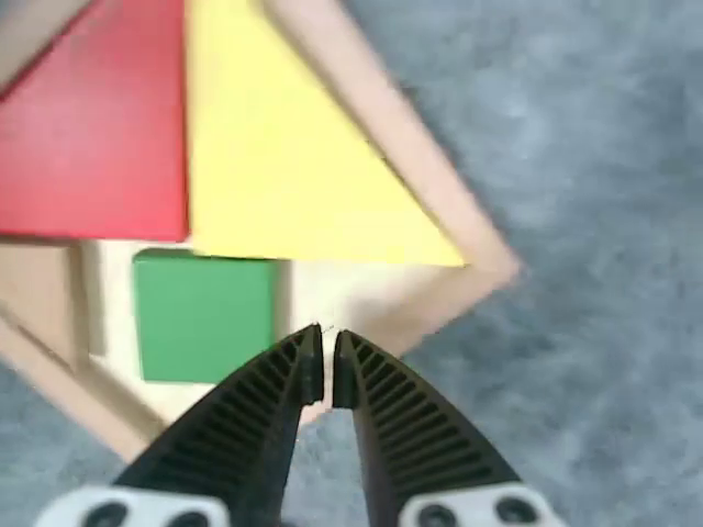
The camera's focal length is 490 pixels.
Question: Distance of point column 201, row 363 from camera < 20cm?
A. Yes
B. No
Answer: A. Yes

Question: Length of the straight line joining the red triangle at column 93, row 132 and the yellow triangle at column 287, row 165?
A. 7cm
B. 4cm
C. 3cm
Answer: B. 4cm

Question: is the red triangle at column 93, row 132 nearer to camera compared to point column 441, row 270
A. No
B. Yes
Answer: B. Yes

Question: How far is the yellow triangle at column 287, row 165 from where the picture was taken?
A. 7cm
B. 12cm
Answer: B. 12cm

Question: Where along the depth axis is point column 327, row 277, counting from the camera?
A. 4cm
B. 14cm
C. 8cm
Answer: B. 14cm

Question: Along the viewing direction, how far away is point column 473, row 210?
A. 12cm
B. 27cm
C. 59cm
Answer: A. 12cm

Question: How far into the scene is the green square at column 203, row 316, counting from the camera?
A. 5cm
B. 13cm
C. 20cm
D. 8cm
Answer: B. 13cm

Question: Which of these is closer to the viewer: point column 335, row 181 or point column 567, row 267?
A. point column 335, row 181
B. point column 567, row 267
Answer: A. point column 335, row 181

